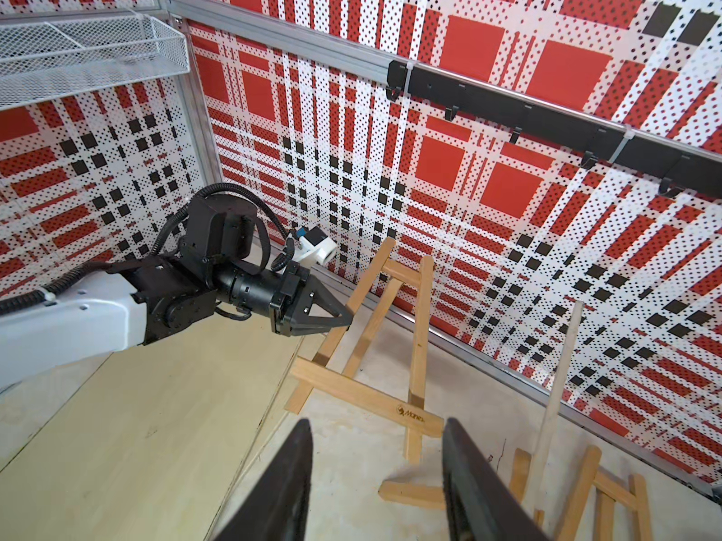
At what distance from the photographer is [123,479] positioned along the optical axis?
1.456ft

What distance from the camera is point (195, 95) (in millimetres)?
631

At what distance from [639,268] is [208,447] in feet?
2.258

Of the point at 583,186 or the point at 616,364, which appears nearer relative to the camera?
the point at 583,186

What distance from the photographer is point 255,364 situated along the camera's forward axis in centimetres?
57.5

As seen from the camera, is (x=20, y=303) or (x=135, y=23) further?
(x=135, y=23)

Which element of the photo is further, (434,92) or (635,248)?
(635,248)

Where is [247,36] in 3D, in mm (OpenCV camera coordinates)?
(-180, -350, 487)

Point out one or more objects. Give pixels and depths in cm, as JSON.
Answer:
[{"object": "easel", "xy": [358, 396], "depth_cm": 33.4}]

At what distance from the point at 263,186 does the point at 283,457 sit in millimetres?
716

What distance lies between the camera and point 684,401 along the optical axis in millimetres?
496

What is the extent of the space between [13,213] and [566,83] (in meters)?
0.801

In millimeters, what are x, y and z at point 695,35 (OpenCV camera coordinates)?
(320, -209, 273)

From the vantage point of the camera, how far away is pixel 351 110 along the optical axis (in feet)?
1.635

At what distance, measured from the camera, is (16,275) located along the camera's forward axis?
1.720ft

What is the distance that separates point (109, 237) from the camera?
0.629 m

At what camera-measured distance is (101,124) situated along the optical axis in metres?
0.537

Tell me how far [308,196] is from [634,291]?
604 mm
